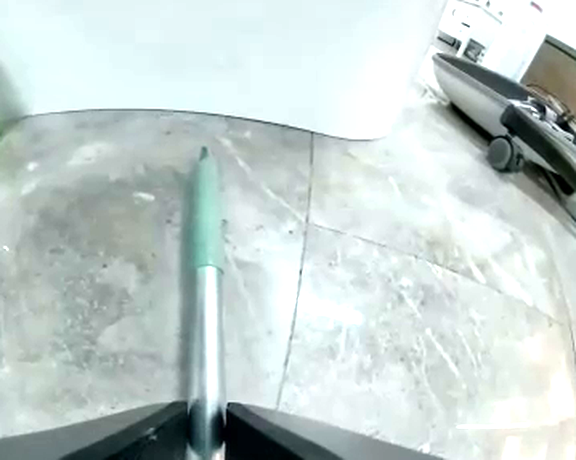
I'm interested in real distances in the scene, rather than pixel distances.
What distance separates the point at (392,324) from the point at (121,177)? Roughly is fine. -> About 25cm
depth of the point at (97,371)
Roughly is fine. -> About 9cm
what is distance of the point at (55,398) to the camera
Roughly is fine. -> About 7cm
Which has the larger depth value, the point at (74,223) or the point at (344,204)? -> The point at (344,204)
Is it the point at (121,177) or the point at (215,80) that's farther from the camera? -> The point at (215,80)
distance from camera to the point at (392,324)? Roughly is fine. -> About 16cm
